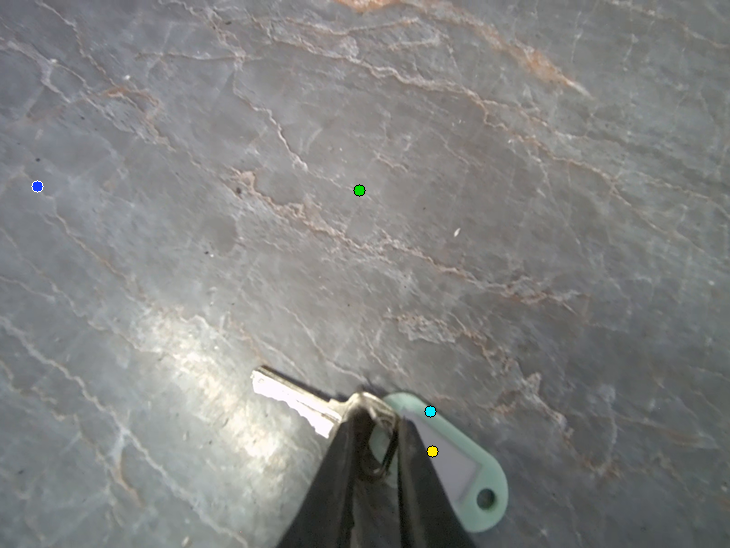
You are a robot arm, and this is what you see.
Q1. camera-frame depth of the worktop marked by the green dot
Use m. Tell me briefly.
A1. 0.119 m, roughly.

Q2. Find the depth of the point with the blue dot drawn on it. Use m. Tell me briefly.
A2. Estimated at 0.123 m.

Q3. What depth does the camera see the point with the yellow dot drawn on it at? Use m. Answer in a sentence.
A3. The camera is 0.100 m from the point with the yellow dot drawn on it.

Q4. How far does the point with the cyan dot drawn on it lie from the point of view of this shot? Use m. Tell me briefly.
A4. It's roughly 0.104 m from the lens.

